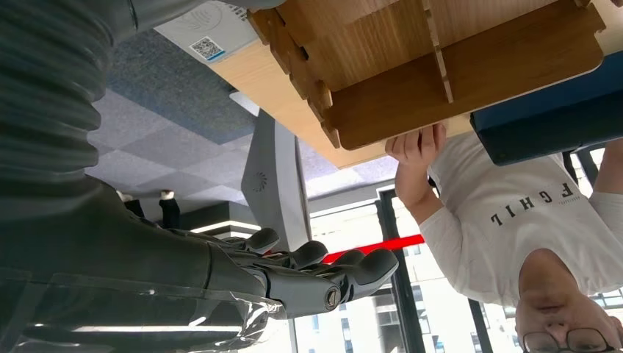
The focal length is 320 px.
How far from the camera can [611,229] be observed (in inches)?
27.84

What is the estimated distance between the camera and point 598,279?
69.7 centimetres

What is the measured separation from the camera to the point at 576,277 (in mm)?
709

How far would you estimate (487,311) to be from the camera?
2.90 metres

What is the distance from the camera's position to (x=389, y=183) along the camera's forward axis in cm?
347.3

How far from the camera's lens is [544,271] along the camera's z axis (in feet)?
2.36

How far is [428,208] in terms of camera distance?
826mm

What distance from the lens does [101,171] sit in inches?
88.15

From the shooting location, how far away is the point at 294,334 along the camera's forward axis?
3595 mm
